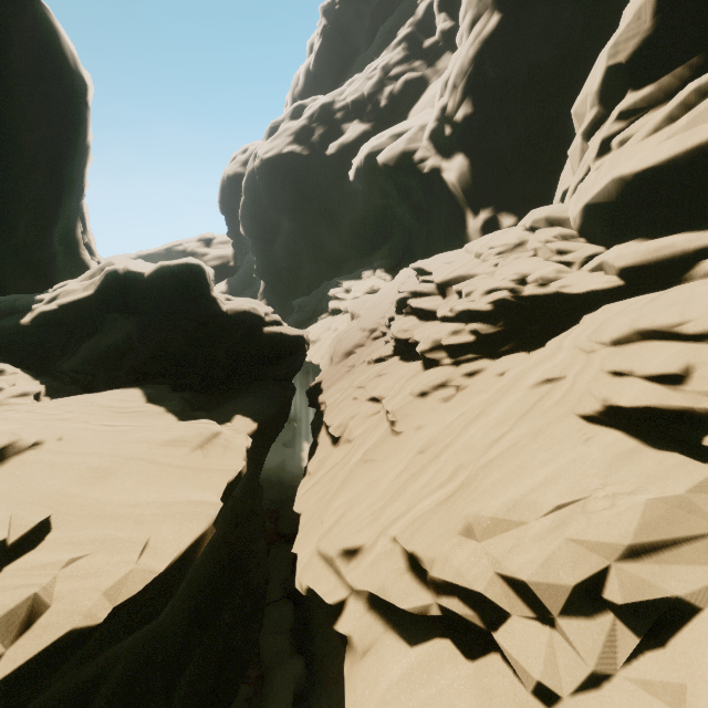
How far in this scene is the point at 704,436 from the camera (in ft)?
16.9

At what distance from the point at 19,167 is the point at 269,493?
2580cm

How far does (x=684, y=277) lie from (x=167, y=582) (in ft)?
37.7

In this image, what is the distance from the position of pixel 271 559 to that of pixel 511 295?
1861cm

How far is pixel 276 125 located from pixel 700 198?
64.8 m

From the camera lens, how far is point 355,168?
38.1m

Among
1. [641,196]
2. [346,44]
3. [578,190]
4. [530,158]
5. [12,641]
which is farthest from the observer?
[346,44]

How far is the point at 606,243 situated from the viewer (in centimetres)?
1031

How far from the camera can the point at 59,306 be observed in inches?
534

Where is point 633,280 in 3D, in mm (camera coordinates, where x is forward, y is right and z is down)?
(8852, 6984, -1839)

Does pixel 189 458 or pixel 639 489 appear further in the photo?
pixel 189 458

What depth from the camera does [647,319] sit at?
665 cm

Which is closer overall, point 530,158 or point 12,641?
point 12,641

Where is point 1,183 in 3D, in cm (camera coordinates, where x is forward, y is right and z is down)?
(2091, -2081, -1009)

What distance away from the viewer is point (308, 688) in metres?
14.3

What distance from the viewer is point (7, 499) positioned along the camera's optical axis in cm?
504

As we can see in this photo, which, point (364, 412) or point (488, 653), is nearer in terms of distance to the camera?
point (488, 653)

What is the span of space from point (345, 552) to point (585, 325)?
24.0ft

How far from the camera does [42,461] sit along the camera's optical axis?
21.1 ft

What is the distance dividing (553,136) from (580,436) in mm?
26419

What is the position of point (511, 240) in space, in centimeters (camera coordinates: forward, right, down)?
(1284, 572, -411)

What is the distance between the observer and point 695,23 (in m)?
8.75

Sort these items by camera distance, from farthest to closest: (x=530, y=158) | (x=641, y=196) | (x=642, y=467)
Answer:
(x=530, y=158) > (x=641, y=196) > (x=642, y=467)
